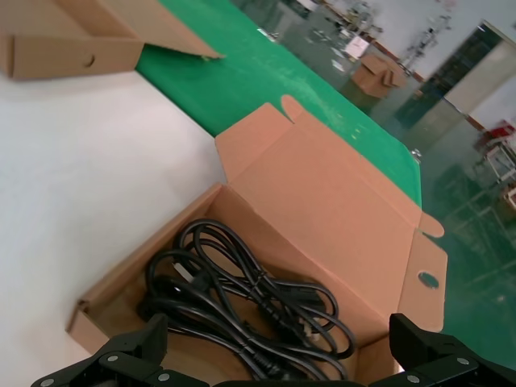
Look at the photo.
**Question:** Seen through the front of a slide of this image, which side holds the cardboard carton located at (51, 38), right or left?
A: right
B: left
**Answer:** B

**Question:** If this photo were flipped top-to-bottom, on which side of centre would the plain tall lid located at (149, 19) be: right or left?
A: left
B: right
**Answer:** A

